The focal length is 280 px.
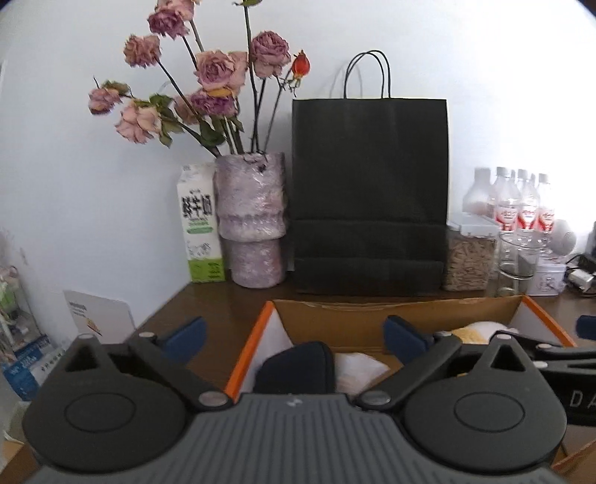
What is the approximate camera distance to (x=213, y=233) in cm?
51.8

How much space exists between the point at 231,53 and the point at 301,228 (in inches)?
11.87

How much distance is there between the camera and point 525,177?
16.35 inches

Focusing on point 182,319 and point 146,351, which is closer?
point 146,351

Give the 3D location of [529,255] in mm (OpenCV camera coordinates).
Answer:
(467, 11, 406)

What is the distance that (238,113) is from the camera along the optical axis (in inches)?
14.86

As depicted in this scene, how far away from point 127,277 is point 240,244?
1.575 ft

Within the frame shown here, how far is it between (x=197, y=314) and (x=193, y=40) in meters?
0.591

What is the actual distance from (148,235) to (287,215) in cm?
41.3

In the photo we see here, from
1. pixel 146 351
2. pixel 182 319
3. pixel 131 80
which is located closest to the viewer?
pixel 146 351

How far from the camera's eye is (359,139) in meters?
0.408

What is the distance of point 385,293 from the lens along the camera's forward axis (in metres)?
0.459

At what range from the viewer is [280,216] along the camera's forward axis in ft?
1.574

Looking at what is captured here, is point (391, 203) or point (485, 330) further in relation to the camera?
point (391, 203)

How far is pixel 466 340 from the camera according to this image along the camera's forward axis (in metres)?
0.222

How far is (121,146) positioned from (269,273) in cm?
53.4

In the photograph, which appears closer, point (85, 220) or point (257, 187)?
point (257, 187)

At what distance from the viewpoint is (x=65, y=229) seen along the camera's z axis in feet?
2.440

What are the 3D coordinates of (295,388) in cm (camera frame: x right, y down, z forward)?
(0.0, 10.1, 18.4)

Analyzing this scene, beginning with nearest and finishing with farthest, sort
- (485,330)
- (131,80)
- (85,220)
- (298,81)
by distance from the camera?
(485,330) < (298,81) < (131,80) < (85,220)

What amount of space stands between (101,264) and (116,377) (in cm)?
90.0

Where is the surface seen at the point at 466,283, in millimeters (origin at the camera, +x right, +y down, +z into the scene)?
(311, 63, 434)

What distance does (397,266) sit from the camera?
1.451 feet
